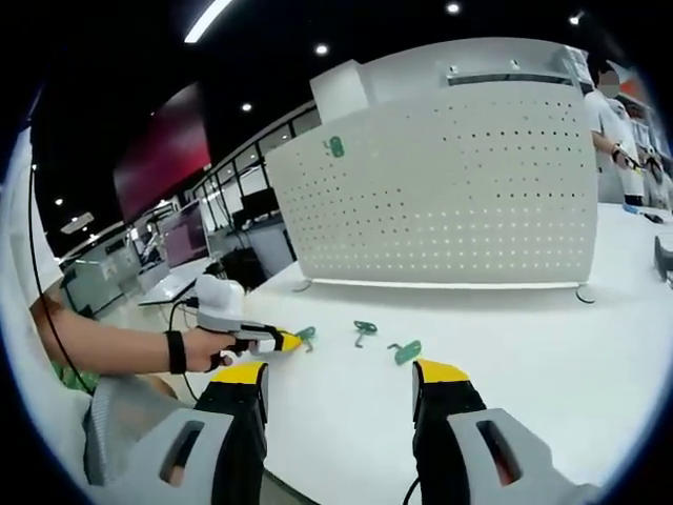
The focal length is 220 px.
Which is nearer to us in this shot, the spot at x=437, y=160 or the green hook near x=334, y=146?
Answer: It's the spot at x=437, y=160.
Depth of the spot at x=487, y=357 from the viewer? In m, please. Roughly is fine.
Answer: Roughly 0.23 metres.
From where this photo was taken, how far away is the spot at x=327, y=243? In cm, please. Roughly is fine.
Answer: Close to 53 centimetres.
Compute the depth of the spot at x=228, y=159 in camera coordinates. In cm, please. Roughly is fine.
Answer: Roughly 466 centimetres from the viewpoint.
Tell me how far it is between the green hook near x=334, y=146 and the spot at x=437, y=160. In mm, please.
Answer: Looks like 203 millimetres.
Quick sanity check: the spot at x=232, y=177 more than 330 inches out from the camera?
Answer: No.
